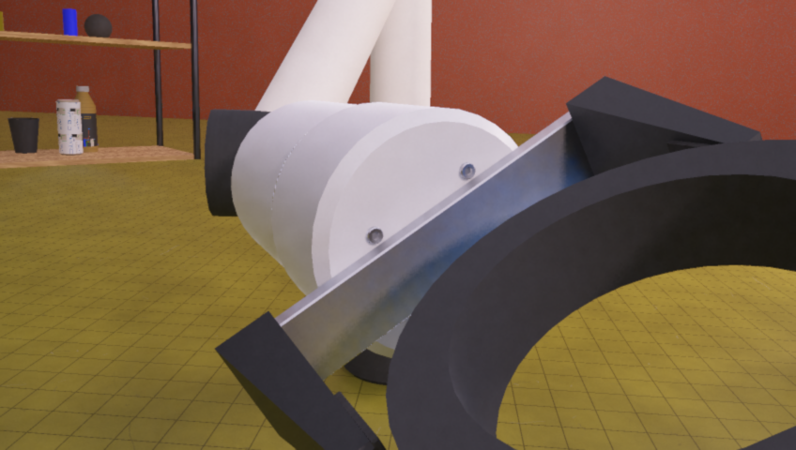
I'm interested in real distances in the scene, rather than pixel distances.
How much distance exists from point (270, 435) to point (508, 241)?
316 mm

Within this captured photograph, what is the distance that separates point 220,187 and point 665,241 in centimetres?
24.7

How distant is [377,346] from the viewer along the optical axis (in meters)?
0.200

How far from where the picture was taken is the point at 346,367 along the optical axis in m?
0.517

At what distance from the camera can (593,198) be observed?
0.156 metres

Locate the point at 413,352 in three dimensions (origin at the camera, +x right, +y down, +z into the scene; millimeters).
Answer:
(3, 26, 137)

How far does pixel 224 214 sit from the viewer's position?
1.206 ft

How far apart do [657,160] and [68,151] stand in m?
1.741

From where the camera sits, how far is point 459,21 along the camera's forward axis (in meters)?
3.141

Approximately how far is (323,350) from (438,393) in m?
0.068

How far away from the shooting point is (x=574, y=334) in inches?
24.49

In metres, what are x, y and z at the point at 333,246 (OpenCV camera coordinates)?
(-0.018, 0.006, 0.187)

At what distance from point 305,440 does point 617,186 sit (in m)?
0.090

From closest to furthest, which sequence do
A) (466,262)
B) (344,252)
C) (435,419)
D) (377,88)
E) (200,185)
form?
1. (435,419)
2. (466,262)
3. (344,252)
4. (377,88)
5. (200,185)

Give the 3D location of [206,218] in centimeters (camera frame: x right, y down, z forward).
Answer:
(-29.8, -0.9, 105.5)

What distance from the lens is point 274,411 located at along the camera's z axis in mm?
156

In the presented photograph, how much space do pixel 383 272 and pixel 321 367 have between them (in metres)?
0.031

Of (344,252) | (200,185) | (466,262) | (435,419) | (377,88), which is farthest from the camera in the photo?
(200,185)

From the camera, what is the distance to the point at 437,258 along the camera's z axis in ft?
0.638

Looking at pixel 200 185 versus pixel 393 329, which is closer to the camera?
pixel 393 329

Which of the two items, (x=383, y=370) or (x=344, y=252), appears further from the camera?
(x=383, y=370)

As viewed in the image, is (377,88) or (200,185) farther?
(200,185)

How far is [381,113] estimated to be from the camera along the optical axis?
7.93 inches
